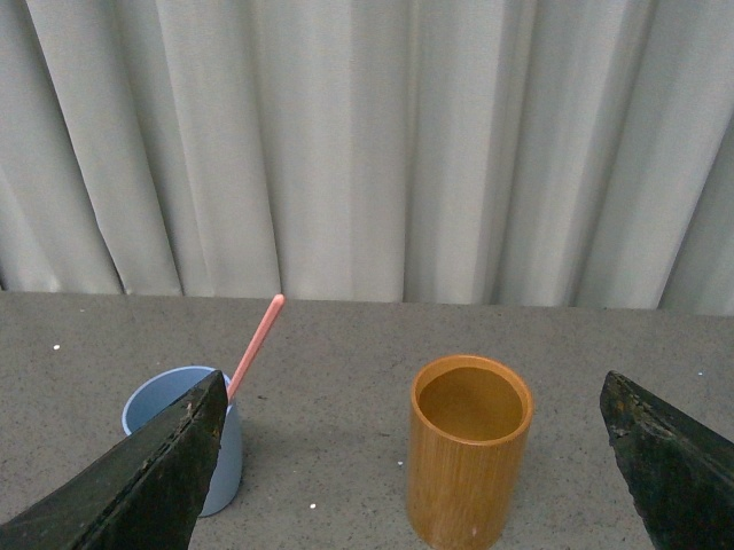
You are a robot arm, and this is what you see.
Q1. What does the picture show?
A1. Two cup-like containers, one blue-grey with a pink stick in it and one orange-brown, stand on a grey surface in front of a pale curtain.

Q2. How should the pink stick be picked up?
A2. Grip it gently near its exposed upper end and draw it out along its slant so the cup doesn't tip.

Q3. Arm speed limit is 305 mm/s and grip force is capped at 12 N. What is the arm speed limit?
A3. The arm speed limit is 305 mm/s.

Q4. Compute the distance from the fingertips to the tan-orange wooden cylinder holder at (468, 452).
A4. 8.2 inches

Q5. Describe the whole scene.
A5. A speckled grey surface holds a blue-grey cup with a pink stick leaning out of it on the left and an open orange-brown cylinder to the right. Pale grey curtains hang across the background. Two dark gripper fingers reach in from the lower left and lower right.

